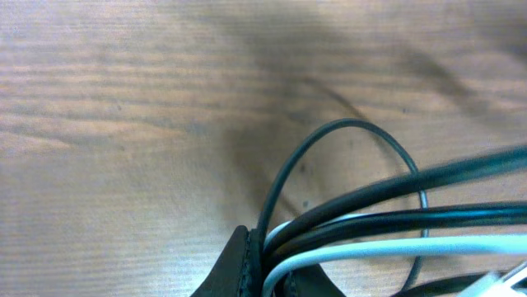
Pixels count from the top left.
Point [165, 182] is 0.0 cm above the table.
